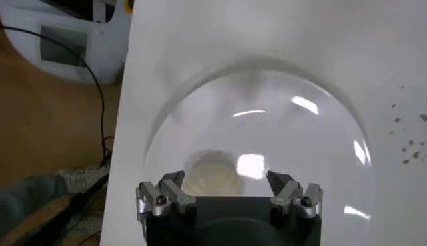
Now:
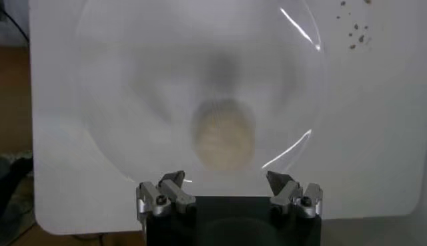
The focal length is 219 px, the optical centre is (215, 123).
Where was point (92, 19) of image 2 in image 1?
[166, 132]
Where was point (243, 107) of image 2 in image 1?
hidden
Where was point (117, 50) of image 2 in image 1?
[181, 154]
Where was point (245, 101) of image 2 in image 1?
hidden
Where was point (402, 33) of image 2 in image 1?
out of view
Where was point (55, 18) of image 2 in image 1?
[136, 122]
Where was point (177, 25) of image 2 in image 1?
[235, 134]
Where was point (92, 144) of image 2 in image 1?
hidden
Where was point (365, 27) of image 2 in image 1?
[422, 144]
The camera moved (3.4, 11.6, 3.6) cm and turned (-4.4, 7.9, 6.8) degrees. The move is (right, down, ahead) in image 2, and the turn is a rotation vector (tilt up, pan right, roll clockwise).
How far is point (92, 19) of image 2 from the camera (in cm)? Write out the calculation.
Same point in image 1: (166, 132)
Lens distortion: small
With the camera's turn undone = (166, 132) rotated by (4.4, -7.9, -6.8) degrees = (134, 123)
Shift in y = 123 - 19 = 104 px
Pixels from centre = 123 - 123 = 0 px
Depth = (focal length × move down - pixels from centre × move ahead) / shift = (219 × 11.6 - 0 × 3.6) / 104 = (2540.4 - 0) / 104 = 2540.4 / 104 = 24.4 cm
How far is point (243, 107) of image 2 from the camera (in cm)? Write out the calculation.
Same point in image 1: hidden, so can't triangulate
Depth by eye ≈ 30.7 cm
